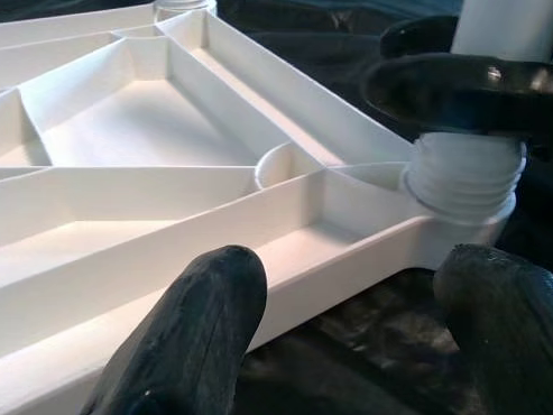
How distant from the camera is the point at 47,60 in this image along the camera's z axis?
320mm

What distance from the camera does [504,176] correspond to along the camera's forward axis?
0.174 meters

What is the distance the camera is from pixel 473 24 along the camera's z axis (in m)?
0.149

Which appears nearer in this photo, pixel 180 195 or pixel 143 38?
pixel 180 195

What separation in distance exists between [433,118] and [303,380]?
0.105 m

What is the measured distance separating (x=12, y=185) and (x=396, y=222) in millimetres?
161

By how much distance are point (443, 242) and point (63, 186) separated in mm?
166

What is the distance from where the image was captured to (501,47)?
151 mm

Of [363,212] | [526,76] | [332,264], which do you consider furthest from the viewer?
[363,212]

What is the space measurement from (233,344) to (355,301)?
11.7cm

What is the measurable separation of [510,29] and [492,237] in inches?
3.40

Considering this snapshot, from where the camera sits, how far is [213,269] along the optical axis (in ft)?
0.269

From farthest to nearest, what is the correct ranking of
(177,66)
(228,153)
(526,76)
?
(177,66) > (228,153) > (526,76)

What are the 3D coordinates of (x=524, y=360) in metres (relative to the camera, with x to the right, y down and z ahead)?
(0.037, 0.023, 0.065)

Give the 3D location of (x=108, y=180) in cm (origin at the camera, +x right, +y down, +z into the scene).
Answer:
(-7.3, -1.2, 20.6)

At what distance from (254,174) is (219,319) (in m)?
0.138

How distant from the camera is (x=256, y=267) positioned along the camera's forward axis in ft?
0.321

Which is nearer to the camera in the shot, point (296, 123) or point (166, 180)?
point (166, 180)

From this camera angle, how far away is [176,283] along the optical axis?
3.10 inches

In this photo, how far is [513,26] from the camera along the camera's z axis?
0.146 m

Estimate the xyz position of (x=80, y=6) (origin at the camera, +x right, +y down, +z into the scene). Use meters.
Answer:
(-0.184, -0.189, 0.449)

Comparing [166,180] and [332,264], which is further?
[166,180]

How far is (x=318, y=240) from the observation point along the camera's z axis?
0.206 meters
